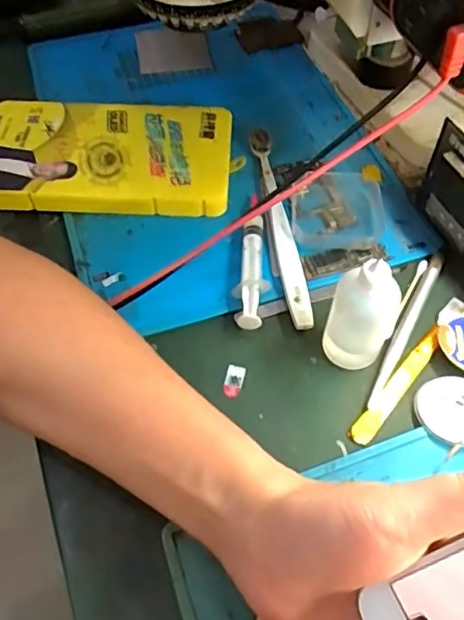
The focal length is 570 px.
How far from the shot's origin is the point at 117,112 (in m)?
0.449

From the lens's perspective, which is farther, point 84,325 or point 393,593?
point 84,325

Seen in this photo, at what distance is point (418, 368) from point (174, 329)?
0.499ft

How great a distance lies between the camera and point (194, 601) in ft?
0.928

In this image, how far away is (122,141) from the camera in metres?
0.434

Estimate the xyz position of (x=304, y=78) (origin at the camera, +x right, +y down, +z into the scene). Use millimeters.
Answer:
(65, -209, 506)

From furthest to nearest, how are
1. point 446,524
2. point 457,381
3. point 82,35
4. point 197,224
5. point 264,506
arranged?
point 82,35 → point 197,224 → point 457,381 → point 264,506 → point 446,524

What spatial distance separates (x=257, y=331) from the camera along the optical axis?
0.363 m

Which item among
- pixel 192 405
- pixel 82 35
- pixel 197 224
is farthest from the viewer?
pixel 82 35

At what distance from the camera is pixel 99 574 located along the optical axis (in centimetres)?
29.0

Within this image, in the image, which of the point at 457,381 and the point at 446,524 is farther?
the point at 457,381

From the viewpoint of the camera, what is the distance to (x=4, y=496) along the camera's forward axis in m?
1.025

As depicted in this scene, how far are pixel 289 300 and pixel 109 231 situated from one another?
14.4cm

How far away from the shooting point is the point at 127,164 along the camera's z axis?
0.417 meters

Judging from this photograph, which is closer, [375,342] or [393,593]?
[393,593]

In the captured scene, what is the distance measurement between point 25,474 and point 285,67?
32.70 inches

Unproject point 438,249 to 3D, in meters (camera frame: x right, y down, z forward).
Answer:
(0.145, -0.043, 0.402)

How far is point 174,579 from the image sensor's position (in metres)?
0.288

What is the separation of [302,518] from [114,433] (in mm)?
99

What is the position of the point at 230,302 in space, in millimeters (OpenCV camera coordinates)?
(-1, -5, 375)

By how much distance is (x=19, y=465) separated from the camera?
1027 mm

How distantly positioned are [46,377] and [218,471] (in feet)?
0.320

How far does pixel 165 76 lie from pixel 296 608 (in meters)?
0.439
